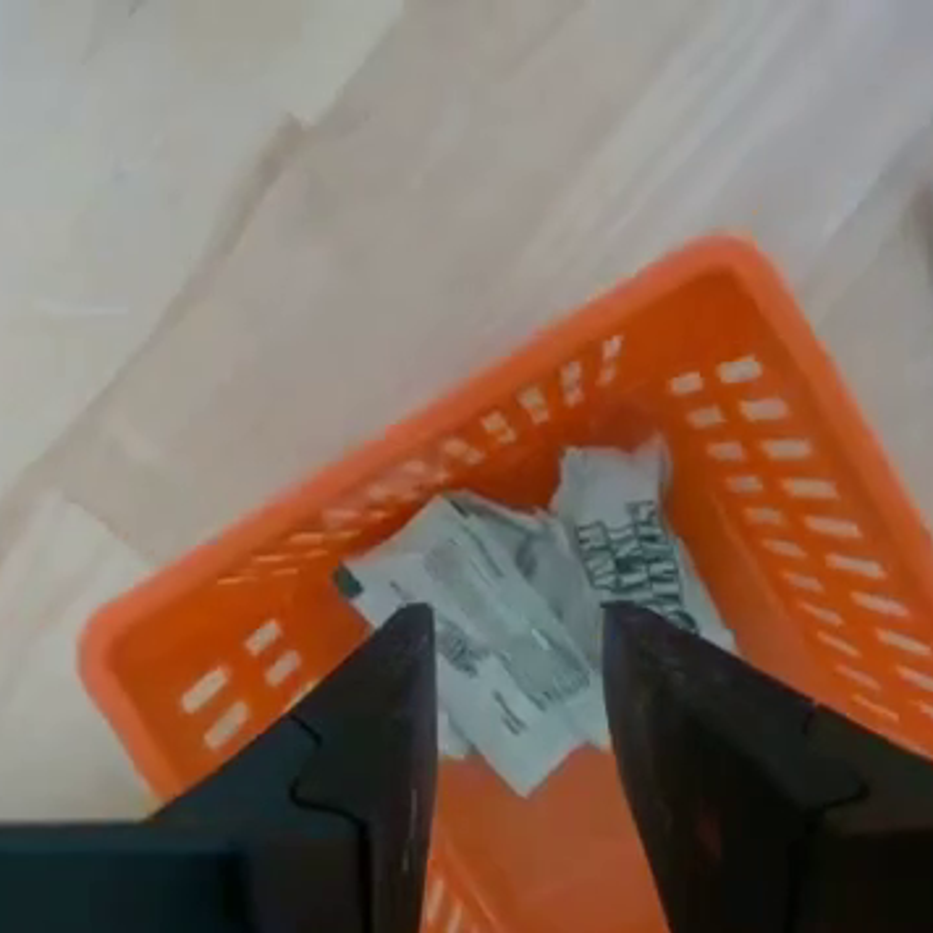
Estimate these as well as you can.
[request] Can you see the orange bin? True or false?
[reply] true
